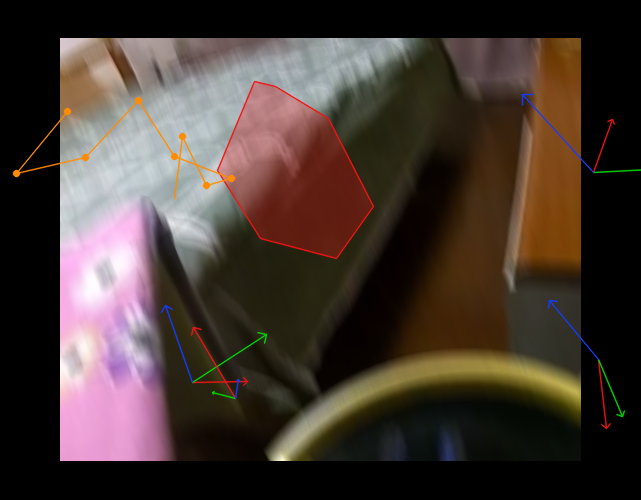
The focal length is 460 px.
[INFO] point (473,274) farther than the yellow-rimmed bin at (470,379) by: 1.13 m
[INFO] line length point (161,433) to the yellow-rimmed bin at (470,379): 0.18 m
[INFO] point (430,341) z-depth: 1.21 m
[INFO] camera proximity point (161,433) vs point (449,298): point (161,433)
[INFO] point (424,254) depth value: 1.52 m
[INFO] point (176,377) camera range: 0.56 m
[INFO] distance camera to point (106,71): 2.67 m
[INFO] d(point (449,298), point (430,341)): 0.18 m
